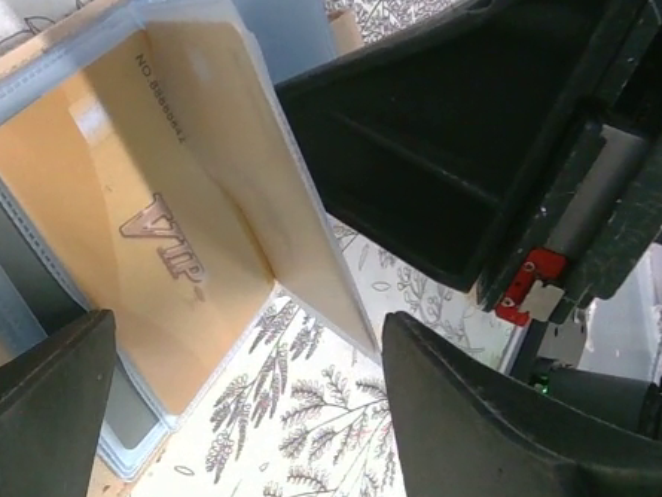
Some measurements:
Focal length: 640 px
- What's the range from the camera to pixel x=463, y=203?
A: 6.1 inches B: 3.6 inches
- A
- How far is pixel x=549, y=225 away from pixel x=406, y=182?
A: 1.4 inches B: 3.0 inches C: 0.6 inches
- A
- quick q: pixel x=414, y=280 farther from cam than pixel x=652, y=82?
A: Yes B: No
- A
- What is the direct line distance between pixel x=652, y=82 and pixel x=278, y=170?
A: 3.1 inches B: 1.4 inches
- A
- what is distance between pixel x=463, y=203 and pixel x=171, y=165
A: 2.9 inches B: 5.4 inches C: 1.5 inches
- A
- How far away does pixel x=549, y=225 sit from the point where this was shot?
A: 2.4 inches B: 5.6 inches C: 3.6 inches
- B
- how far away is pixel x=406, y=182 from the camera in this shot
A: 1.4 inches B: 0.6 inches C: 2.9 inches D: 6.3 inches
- D
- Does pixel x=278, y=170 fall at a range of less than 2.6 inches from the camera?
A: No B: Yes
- A
